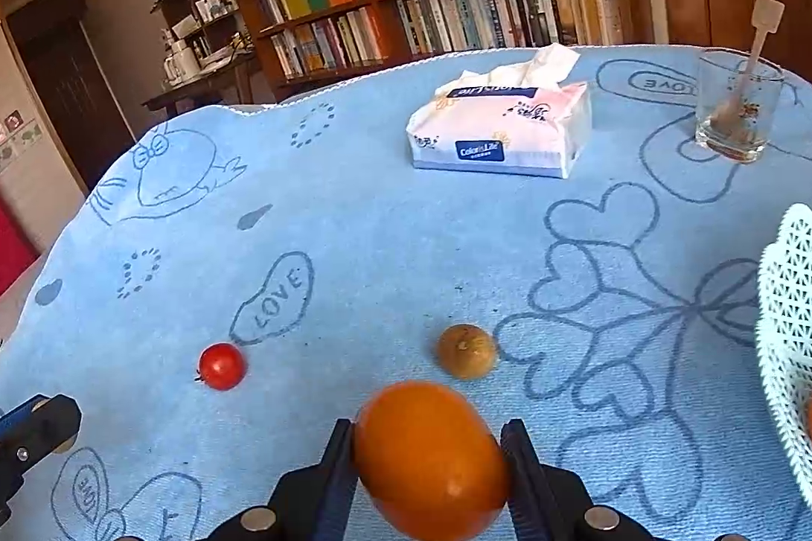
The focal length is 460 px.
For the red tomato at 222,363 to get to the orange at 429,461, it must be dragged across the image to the right.
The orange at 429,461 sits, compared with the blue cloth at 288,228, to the right in the photo.
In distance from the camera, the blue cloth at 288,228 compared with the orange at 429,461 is farther.
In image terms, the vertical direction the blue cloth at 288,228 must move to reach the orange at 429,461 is down.
